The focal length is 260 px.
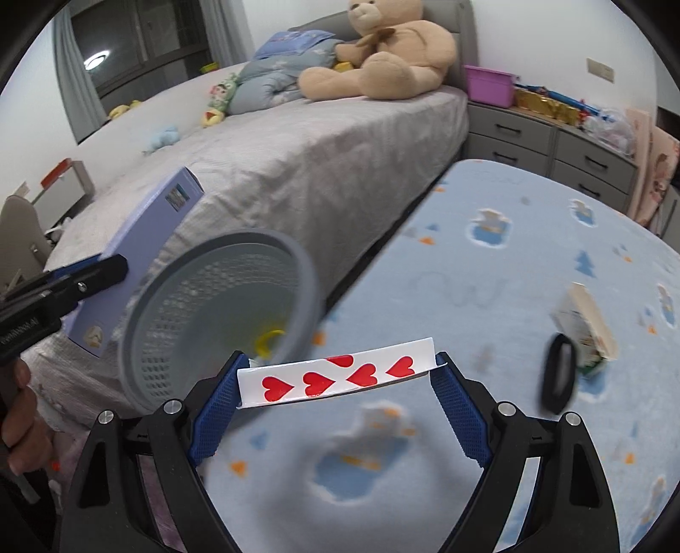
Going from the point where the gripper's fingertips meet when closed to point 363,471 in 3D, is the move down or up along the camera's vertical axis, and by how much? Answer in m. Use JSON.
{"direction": "down", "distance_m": 0.093}

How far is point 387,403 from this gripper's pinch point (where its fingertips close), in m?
0.08

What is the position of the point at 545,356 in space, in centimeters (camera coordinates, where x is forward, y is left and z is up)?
(17.1, -18.1, -6.3)

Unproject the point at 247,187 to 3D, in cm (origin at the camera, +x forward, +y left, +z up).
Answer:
(42.8, 16.7, 17.6)

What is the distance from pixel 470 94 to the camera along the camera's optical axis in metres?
0.88

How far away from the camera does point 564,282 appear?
21.5cm

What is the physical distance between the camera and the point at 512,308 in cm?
21.2

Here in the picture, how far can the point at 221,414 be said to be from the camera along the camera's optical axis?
3.15 inches

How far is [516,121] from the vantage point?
81.2cm

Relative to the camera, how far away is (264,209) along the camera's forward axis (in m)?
0.47

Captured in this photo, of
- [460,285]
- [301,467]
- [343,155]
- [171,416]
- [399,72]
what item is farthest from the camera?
[399,72]

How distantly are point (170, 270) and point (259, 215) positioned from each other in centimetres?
20.3

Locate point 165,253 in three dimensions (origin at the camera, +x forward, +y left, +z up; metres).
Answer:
(0.356, 0.285, 0.051)

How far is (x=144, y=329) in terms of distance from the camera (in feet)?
0.90

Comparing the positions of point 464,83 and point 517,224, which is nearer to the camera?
point 517,224

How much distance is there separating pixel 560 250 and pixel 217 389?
0.37m

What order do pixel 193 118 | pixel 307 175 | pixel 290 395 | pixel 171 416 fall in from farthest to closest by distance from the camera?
pixel 193 118, pixel 307 175, pixel 290 395, pixel 171 416

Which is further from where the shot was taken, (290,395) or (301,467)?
(301,467)

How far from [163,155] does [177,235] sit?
923mm

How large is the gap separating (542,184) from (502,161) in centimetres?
88.6

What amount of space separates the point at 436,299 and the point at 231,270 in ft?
0.95

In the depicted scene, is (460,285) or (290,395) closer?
(290,395)

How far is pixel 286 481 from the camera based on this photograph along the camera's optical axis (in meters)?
0.15

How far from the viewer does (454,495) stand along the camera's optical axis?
0.400ft

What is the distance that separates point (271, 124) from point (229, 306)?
0.57m

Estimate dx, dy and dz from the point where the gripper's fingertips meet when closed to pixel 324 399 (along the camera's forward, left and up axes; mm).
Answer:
(61, 14, -53)

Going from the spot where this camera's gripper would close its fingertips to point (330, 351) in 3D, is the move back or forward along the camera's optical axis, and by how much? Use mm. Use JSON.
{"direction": "forward", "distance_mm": 90}
